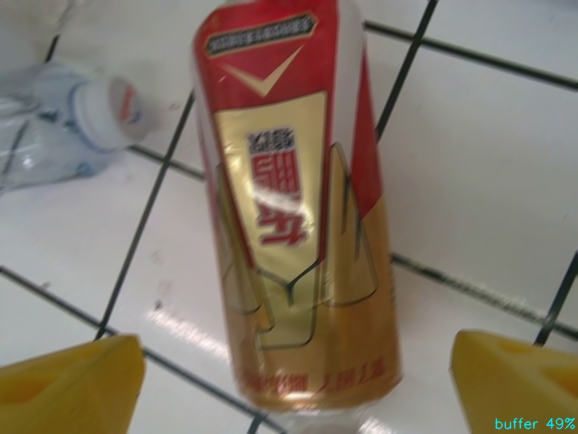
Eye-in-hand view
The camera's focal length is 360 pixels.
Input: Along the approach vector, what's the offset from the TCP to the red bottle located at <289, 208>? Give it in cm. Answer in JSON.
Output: {"estimate_cm": 3.4}
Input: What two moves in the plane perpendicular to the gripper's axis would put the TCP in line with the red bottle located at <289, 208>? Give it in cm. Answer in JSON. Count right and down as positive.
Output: {"right_cm": -0.2, "down_cm": -2.6}
